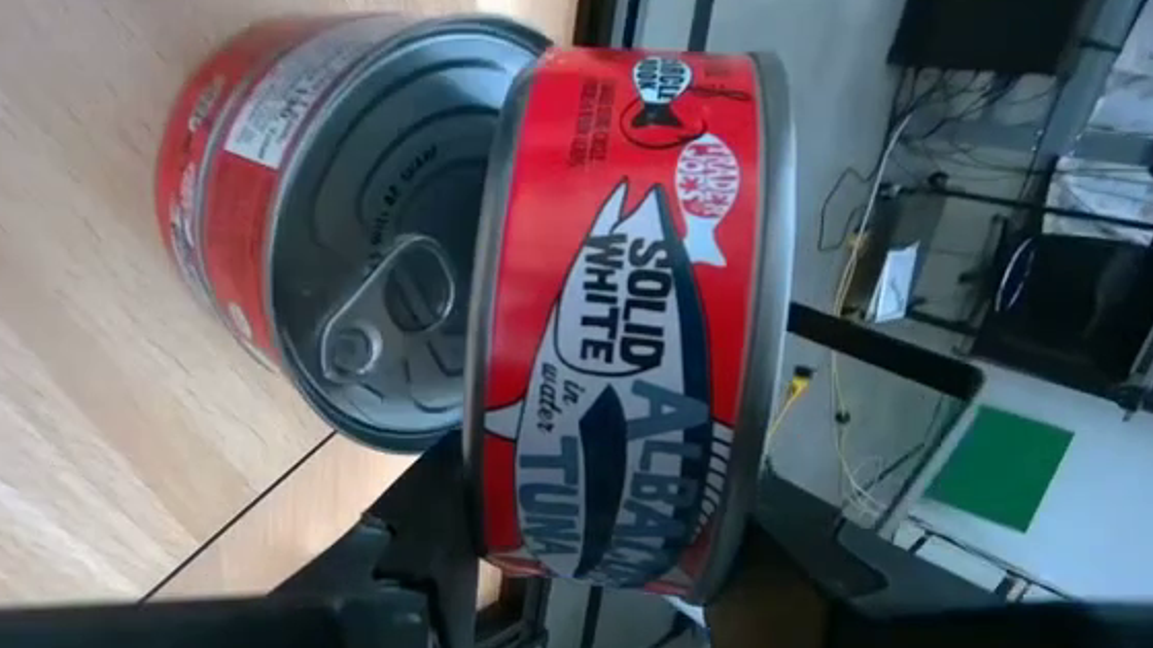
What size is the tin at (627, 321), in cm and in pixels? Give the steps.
Real size ≈ 6.9 cm
Endpoints: (598, 582), (658, 54)
Size in the image = √((658 − 598)² + (582 − 54)²) = 531 px
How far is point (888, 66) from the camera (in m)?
2.350
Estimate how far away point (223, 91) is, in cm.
13.2
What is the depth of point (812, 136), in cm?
216.2
